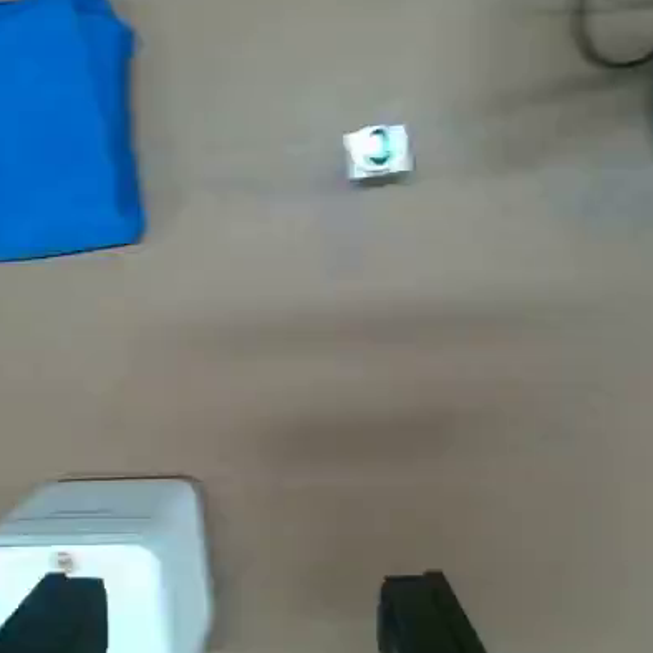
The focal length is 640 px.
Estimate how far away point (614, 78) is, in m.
0.447
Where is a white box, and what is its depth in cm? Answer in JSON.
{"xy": [377, 148], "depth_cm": 40.8}
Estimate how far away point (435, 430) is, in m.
0.522
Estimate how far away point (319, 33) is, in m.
0.457
